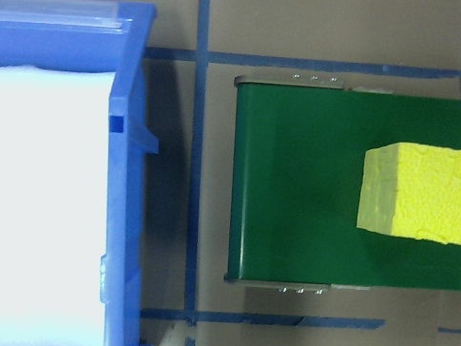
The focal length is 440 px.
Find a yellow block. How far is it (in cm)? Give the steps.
Pixel: (422, 189)
Edge pixels: (416, 239), (428, 146)
Size in the image = sqrt((428 - 416)^2 + (239 - 146)^2) = 94 px
True size: about 6.1 cm
Depth = focal length * true size / size in the image = 440 * 6.1 / 94 = 28.6 cm
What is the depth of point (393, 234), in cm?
28.6
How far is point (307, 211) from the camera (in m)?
0.33
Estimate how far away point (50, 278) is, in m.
0.37
